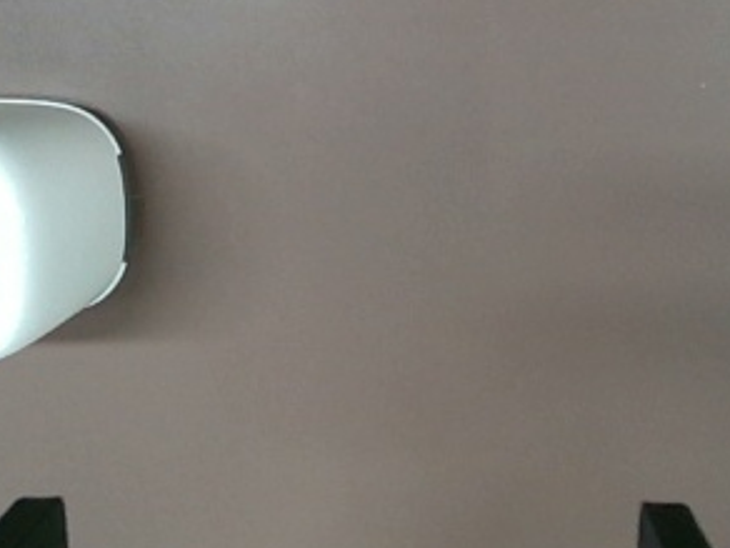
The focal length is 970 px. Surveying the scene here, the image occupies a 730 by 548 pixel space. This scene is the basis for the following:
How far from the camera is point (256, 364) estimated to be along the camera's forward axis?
65.6 centimetres

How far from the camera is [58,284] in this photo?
20.99 inches

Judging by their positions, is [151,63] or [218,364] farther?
[218,364]

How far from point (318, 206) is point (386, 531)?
228 mm

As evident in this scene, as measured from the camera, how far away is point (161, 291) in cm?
65.0

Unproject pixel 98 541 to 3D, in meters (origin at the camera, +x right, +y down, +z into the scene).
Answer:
(-0.182, 0.182, 0.691)

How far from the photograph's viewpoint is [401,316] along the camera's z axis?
64.3 centimetres

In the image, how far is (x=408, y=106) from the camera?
0.613 metres

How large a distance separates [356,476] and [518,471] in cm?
11.0

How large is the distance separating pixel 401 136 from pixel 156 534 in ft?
1.051

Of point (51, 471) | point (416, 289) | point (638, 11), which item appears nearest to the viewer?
point (638, 11)

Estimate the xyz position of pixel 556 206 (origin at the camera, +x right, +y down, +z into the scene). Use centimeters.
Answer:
(12.4, -4.4, 62.1)

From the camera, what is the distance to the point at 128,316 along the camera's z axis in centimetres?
65.5

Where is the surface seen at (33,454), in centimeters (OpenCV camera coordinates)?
(-22.4, 12.1, 68.0)

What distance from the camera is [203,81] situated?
618 millimetres

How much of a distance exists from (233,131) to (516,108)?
182mm

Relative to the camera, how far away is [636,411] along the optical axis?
64.6 cm

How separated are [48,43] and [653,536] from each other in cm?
56.2

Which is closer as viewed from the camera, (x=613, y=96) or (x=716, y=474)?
(x=613, y=96)

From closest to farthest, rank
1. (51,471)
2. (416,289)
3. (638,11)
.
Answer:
(638,11) → (416,289) → (51,471)

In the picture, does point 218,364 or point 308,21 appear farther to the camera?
point 218,364

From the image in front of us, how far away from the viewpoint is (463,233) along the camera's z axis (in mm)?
628

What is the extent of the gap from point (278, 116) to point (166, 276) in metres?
0.130
